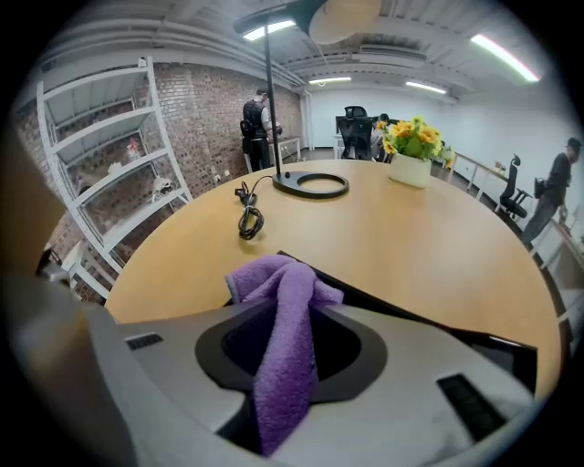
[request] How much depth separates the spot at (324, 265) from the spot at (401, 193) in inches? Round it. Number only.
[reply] 5
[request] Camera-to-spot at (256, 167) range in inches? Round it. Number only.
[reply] 89
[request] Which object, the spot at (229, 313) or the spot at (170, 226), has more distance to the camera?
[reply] spot at (170, 226)
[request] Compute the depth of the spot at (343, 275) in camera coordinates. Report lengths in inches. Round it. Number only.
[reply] 6
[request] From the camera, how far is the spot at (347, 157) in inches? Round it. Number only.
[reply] 67
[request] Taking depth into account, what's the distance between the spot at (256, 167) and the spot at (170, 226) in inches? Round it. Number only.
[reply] 91
